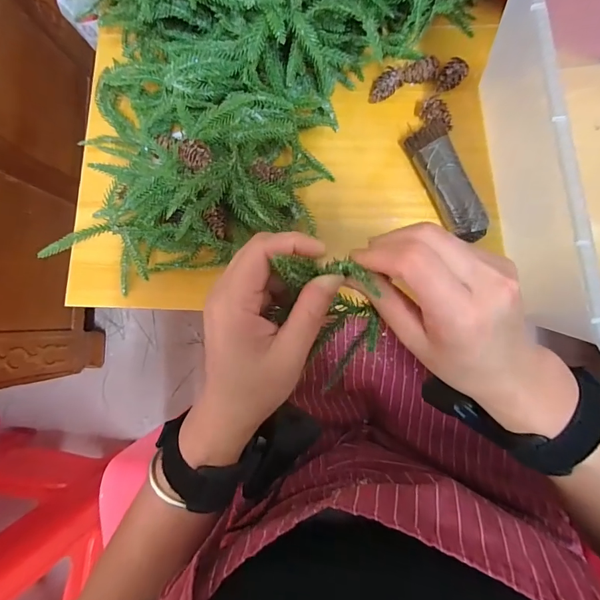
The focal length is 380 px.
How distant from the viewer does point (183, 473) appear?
0.793 ft

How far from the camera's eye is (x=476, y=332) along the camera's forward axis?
179 mm

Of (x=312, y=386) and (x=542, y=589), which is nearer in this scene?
(x=542, y=589)

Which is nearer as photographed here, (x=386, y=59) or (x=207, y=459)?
(x=207, y=459)

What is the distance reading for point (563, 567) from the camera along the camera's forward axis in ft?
0.70

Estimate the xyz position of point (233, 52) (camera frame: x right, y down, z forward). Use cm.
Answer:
(-5.9, -21.9, 31.8)

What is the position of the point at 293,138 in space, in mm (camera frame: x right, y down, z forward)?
(-6, -143, 324)

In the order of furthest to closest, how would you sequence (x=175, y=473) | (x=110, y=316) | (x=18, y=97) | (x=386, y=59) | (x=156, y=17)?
(x=110, y=316), (x=18, y=97), (x=386, y=59), (x=156, y=17), (x=175, y=473)

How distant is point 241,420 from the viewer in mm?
215

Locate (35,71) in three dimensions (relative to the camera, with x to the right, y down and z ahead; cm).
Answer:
(-47.0, -40.8, 64.3)

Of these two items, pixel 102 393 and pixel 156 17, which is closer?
pixel 156 17

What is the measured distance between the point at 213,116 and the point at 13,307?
554mm

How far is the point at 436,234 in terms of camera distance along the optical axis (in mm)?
185

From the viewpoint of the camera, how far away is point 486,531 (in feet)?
0.72

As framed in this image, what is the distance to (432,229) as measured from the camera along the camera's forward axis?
185mm

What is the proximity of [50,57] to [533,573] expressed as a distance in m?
0.94

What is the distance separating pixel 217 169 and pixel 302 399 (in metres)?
0.24

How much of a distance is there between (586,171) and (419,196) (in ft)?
0.55

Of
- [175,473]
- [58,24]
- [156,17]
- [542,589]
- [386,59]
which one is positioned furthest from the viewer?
[58,24]

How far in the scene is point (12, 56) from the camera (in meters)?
0.60

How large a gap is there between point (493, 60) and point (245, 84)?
0.22 metres

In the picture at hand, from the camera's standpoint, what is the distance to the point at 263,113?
1.017 feet

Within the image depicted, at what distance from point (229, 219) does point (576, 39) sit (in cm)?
38.4
